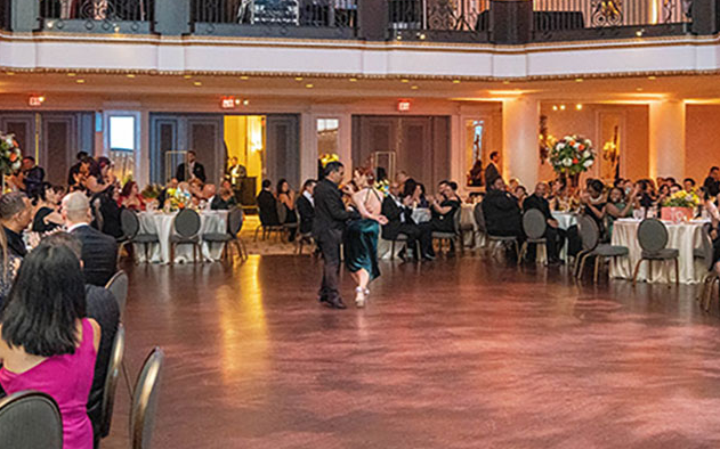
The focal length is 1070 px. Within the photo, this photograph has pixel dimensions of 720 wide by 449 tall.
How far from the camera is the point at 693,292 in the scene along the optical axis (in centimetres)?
1185

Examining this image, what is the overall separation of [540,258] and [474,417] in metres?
10.1

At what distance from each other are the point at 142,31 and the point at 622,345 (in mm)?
10708

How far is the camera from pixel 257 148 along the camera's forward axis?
22.9 m

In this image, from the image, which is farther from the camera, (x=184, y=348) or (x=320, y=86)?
(x=320, y=86)

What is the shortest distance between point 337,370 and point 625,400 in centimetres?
205

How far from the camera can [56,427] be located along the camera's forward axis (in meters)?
3.16

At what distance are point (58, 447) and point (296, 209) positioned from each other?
45.1 feet

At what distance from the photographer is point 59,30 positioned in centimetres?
1656

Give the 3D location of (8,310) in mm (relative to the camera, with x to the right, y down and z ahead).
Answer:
(-1176, 286, 3706)

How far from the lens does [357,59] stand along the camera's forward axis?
57.9ft

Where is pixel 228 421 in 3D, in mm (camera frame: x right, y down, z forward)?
(-735, 1107, 6195)

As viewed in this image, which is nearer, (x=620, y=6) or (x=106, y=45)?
(x=106, y=45)

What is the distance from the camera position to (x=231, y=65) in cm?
1718

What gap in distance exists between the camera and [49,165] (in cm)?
2159

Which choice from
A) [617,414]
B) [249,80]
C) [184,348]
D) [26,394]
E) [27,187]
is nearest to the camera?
[26,394]

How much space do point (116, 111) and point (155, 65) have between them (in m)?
5.11

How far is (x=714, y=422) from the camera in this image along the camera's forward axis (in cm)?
601

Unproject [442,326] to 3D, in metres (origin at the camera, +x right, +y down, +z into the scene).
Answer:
(0.73, 0.90, 9.50)

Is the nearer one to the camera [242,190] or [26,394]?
[26,394]

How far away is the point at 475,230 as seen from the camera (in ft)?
58.7

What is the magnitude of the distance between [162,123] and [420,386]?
15.9 metres

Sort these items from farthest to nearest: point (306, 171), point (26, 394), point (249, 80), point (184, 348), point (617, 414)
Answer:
point (306, 171), point (249, 80), point (184, 348), point (617, 414), point (26, 394)
